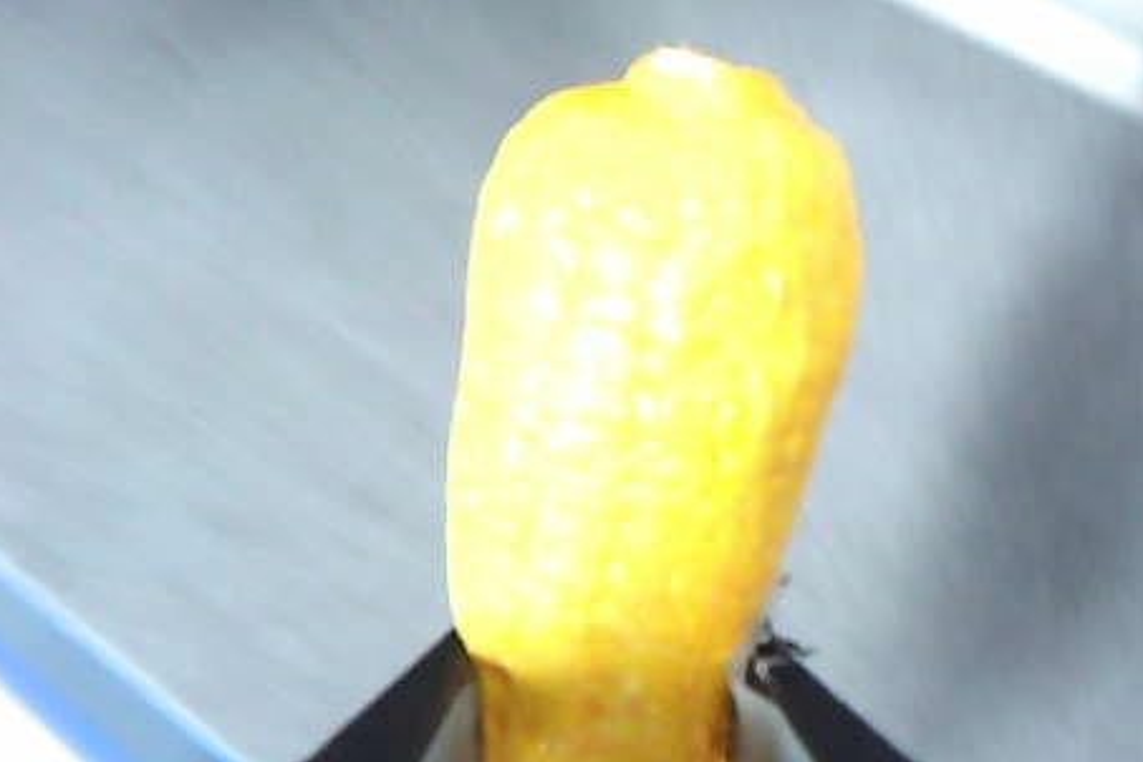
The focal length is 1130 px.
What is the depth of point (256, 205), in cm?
34.4
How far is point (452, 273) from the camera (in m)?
0.329
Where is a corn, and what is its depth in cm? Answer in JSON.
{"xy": [654, 417], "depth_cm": 9.9}
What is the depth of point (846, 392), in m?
0.302
